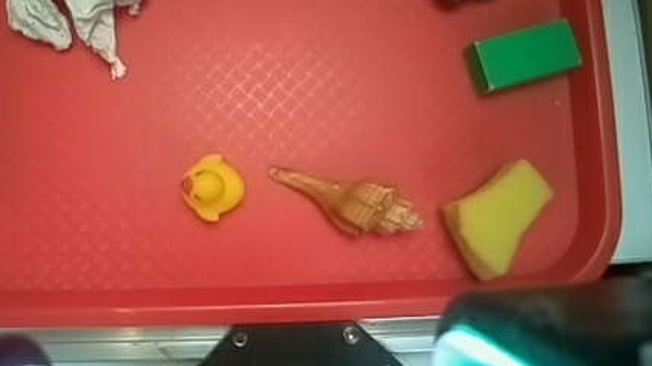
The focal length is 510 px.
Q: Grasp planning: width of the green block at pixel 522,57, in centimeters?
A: Best guess: 3 cm.
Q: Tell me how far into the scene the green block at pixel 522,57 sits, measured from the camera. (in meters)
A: The camera is 0.28 m from the green block at pixel 522,57.
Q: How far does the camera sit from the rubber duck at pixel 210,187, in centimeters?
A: I'd estimate 28 cm.
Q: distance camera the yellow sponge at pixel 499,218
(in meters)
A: 0.27 m or so.
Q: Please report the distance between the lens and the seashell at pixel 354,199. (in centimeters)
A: Around 27 cm.
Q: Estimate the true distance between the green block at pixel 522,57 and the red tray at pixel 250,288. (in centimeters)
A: Somewhere around 20 cm.
